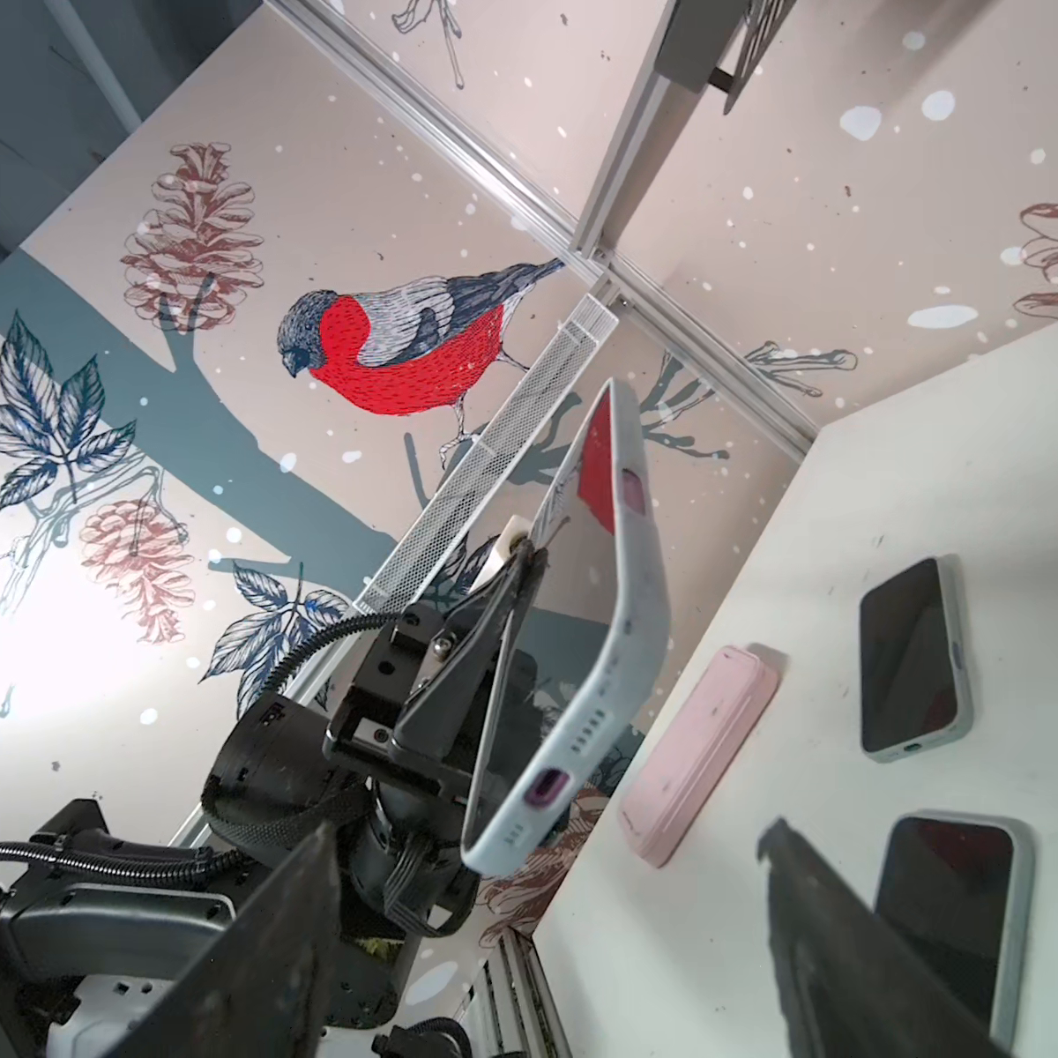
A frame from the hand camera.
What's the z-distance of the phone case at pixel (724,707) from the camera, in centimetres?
The depth is 55.5 cm.
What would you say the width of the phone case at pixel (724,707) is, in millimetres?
Somewhere near 69 mm.
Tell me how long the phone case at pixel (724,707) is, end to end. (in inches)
Estimated 7.9 in.
